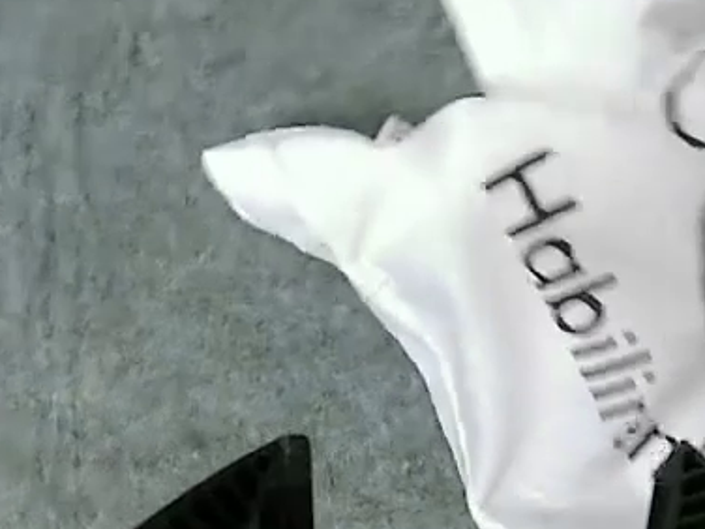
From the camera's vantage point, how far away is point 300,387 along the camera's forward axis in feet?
0.837

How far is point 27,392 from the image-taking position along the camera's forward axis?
0.843ft

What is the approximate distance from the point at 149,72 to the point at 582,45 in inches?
4.92

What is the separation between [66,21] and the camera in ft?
0.842

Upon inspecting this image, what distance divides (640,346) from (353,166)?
0.090m

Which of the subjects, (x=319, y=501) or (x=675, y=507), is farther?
(x=319, y=501)

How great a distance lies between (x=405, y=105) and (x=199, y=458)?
122 mm

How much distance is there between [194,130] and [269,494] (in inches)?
6.36

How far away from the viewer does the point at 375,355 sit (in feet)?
0.835

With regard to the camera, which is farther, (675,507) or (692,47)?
(692,47)

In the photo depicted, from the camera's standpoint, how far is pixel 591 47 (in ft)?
0.802

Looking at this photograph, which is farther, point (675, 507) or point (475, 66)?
point (475, 66)

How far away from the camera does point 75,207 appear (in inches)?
10.12

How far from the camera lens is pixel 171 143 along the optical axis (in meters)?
0.256

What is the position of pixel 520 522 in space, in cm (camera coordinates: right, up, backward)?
(4.6, -7.1, -23.1)

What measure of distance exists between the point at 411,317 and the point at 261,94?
3.19 inches

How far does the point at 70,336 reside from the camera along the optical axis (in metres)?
0.257

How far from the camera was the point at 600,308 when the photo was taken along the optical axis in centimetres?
22.7

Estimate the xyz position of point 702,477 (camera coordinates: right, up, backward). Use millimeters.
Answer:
(48, -29, -115)

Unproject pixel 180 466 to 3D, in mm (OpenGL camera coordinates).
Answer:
(-52, -61, -256)
